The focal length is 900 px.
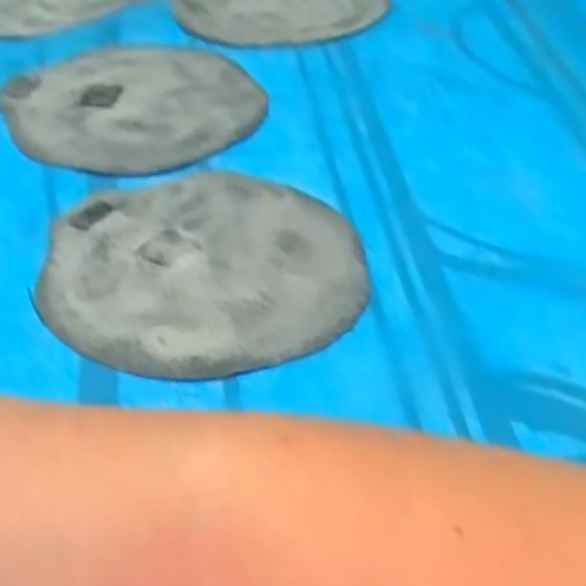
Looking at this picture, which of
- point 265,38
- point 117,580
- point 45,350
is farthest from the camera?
point 265,38

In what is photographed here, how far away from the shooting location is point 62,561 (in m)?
0.215

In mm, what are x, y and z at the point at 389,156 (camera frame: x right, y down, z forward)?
(54, -77, 521)

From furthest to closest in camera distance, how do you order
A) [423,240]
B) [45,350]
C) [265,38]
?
1. [265,38]
2. [423,240]
3. [45,350]

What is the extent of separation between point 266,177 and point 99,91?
0.137 meters

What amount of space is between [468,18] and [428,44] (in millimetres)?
56

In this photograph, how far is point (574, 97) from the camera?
0.571 metres

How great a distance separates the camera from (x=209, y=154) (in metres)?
0.503

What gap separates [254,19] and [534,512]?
0.494 metres

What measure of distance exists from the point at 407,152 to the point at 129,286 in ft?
0.637

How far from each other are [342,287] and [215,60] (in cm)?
23.1

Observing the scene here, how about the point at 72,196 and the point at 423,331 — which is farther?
the point at 72,196

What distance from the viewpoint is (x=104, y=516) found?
0.728 ft

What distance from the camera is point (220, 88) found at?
0.556m

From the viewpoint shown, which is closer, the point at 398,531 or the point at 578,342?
the point at 398,531

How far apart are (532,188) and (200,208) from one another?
177mm

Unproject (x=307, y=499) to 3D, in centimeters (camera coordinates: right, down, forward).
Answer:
(0.4, 5.3, 22.6)

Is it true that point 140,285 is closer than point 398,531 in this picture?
No

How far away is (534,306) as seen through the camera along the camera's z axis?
0.405 meters

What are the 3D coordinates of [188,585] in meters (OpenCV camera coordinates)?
(-0.026, 0.073, 0.218)

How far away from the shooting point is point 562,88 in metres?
0.579

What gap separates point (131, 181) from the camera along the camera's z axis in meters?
0.481

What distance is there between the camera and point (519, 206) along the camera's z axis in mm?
476
